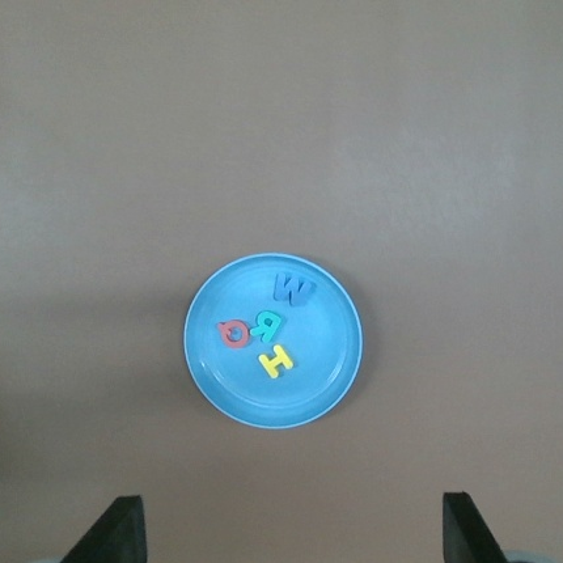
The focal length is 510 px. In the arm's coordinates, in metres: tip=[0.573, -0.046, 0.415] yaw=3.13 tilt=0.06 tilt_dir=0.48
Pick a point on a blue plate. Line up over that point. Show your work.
Blue plate: at (326, 354)
Spot straight below the gripper: (334, 317)
Error right in the image ≈ -0.010 m
Error up in the image ≈ -0.042 m
Image right, in the arm's axes = (cos(yaw), sin(yaw)) = (cos(3.13), sin(3.13)) = (-1.000, 0.012)
Image up, in the arm's axes = (-sin(yaw), cos(yaw)) = (-0.012, -1.000)
Move = error right * image right + error up * image up = -0.010 * (-1.000, 0.012) + (-0.042) * (-0.012, -1.000) = (0.011, 0.042) m
New position = tip + move = (0.573, -0.046) + (0.011, 0.042) = (0.584, -0.004) m
Length of the move = sqrt(0.011^2 + 0.042^2) = 0.043 m
Lined up to begin with (within 0.02 m)? 0.043 >= 0.02, so no
